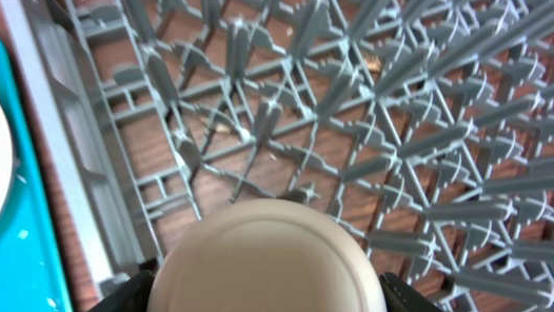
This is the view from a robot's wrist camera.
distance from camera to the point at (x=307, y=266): 78 mm
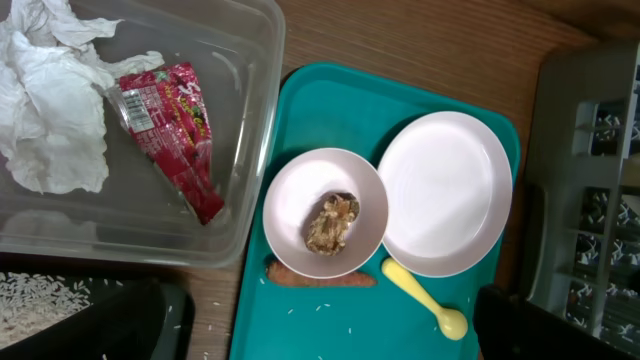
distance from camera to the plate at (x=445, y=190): 384 mm
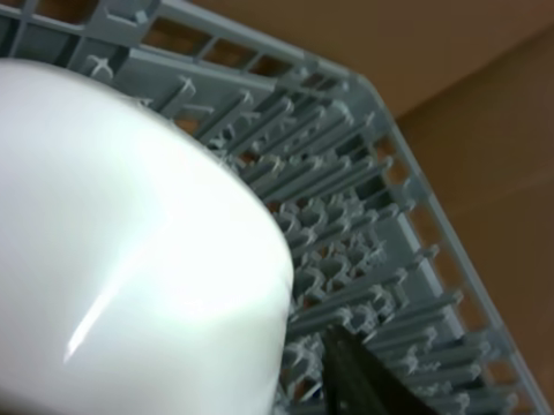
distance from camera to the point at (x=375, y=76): 484 mm
